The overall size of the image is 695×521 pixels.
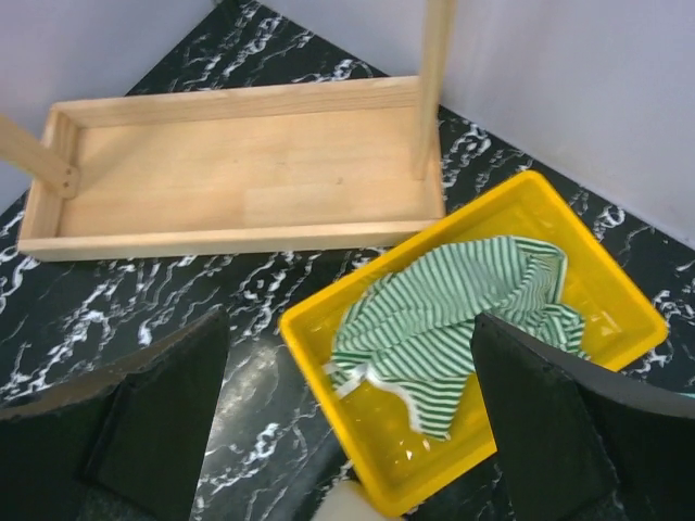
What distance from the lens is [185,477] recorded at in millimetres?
111

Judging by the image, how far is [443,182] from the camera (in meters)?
0.605

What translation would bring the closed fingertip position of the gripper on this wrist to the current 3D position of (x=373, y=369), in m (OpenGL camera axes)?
(0.026, -0.101, -0.342)

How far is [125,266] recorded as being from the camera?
0.600 meters

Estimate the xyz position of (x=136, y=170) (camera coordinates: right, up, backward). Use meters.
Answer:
(-0.327, 0.143, -0.640)

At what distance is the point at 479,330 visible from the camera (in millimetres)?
141

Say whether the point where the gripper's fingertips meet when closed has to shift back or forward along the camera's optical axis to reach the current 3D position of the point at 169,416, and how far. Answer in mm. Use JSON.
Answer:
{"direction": "back", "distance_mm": 47}

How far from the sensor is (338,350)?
50.3 cm

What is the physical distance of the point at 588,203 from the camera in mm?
580

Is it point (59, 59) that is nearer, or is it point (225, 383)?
point (225, 383)

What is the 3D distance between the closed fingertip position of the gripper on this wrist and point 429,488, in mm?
363

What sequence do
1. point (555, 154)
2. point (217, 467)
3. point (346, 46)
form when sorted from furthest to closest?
point (346, 46) → point (555, 154) → point (217, 467)

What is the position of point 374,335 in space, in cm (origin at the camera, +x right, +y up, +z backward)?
(2.5, -8.1, -48.8)

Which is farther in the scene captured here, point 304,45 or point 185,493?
point 304,45

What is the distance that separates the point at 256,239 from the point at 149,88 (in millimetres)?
365

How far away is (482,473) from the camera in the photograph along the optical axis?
489mm

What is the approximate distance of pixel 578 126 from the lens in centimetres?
51.5

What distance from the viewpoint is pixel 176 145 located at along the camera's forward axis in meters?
0.648

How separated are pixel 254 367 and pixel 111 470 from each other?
0.484 metres

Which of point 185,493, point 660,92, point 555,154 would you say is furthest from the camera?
point 555,154

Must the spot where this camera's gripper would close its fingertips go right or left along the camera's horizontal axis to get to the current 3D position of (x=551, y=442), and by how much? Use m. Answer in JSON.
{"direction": "right", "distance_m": 0.044}

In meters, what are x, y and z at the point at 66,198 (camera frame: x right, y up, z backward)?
(-0.425, 0.100, -0.627)

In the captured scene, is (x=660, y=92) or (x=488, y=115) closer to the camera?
(x=660, y=92)

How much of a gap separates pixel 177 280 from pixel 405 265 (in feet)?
1.031

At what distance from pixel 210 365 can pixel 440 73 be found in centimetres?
37.1

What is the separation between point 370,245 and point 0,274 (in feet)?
1.771

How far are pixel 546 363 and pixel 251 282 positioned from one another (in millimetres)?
517
